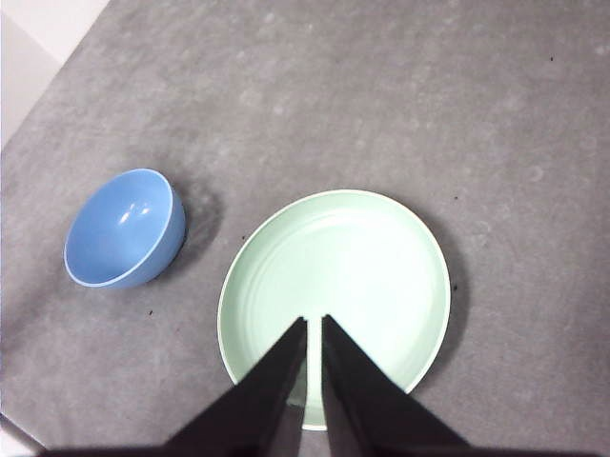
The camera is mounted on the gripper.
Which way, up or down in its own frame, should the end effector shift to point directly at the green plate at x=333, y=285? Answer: down
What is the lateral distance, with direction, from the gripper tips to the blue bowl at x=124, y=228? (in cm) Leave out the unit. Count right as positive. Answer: -21.8
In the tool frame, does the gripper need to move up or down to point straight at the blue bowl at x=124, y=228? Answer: down
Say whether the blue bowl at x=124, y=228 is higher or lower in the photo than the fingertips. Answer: higher
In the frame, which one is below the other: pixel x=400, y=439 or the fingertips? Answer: pixel x=400, y=439
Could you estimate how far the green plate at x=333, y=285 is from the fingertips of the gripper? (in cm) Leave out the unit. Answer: 25.2
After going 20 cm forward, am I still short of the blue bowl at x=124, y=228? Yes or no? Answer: yes
